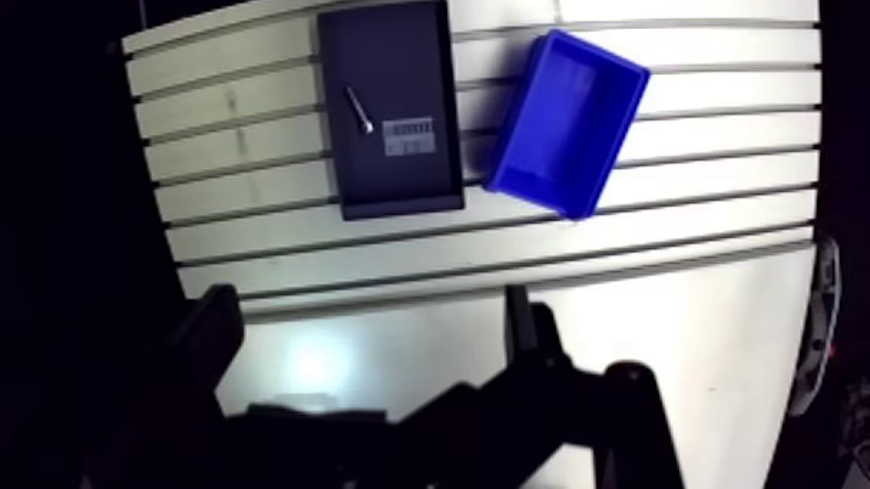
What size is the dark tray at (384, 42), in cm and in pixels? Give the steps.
Physical size ~ 20.6 cm
Edges: (381, 6), (402, 212)
Size in the image = sqrt((402 - 381)**2 + (212 - 6)**2) = 207 px
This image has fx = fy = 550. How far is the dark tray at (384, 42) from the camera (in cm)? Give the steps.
Distance from the camera = focal length * physical size / size in the image = 550 * 20.6 / 207 = 54.7 cm
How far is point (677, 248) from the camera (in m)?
0.613
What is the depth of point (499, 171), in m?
0.497
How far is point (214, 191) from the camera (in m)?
0.561
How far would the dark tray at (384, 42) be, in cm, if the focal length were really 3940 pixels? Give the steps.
Distance from the camera = focal length * physical size / size in the image = 3940 * 20.6 / 207 = 392.1 cm
